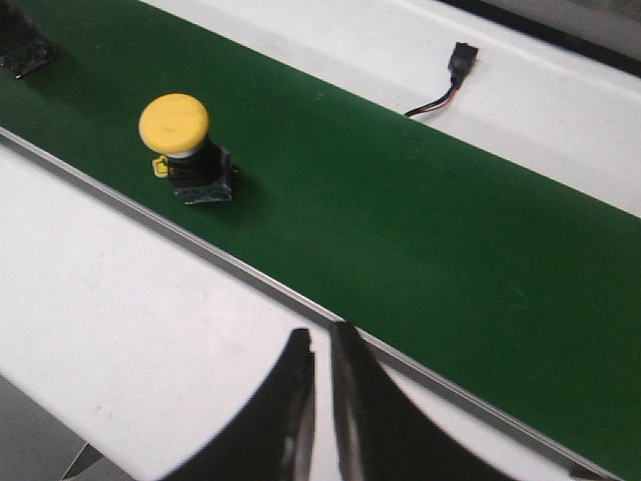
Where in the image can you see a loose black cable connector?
(461, 58)

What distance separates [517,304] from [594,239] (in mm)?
65

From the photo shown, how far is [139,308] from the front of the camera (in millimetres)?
376

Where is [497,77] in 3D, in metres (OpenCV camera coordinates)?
(0.157, -0.132, 0.434)

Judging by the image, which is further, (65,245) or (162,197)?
(65,245)

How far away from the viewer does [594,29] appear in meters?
0.418

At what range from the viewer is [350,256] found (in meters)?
0.310

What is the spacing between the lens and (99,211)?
0.409 m

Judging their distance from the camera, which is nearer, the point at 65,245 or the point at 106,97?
the point at 106,97

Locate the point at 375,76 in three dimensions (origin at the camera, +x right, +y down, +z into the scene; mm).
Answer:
(51, -136, 443)

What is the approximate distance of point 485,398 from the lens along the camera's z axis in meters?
0.275

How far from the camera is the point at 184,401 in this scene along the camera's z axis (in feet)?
1.148

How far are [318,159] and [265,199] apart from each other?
4.6cm

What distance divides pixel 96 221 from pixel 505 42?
38.8cm

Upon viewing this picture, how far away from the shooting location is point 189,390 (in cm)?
35.2

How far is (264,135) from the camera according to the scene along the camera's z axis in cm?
34.7

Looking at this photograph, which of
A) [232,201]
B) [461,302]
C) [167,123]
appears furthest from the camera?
[232,201]
